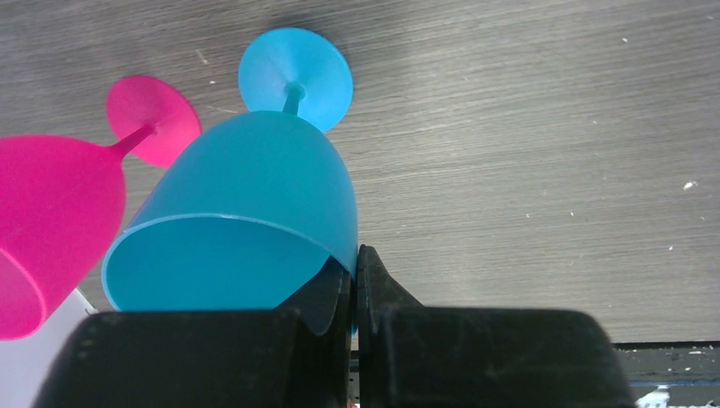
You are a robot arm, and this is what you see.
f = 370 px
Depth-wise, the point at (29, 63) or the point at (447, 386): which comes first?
The point at (447, 386).
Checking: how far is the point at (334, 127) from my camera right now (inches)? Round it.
About 11 in.
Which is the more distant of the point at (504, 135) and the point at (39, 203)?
The point at (504, 135).
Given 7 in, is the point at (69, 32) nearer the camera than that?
No.
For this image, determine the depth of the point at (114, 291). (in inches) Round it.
About 5 in.
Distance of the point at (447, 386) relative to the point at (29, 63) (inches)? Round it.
About 14 in.
